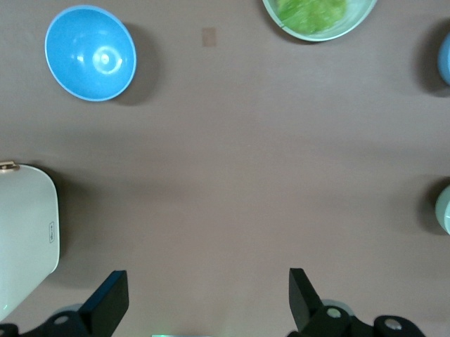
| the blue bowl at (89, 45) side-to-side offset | left by 21.7cm |
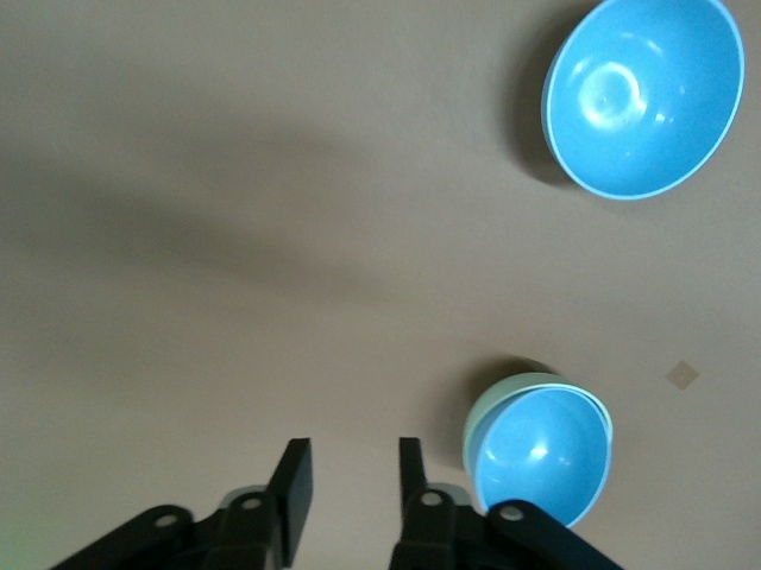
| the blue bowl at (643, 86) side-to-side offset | right by 20.5cm |
